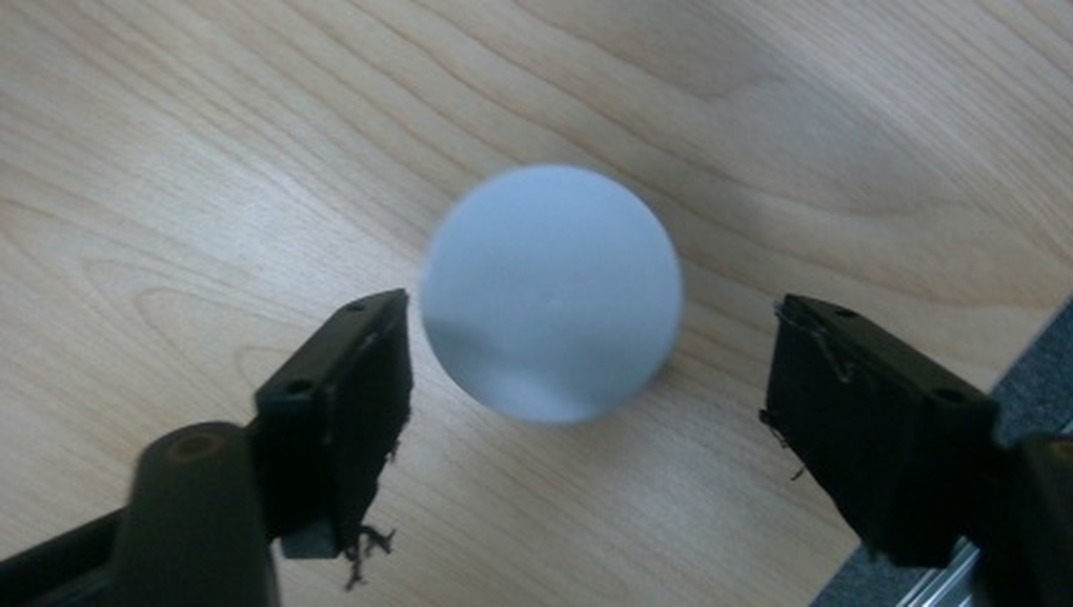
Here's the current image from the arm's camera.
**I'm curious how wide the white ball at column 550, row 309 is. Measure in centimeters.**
about 4.0cm

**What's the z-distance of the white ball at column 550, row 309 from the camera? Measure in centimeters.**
about 8.5cm

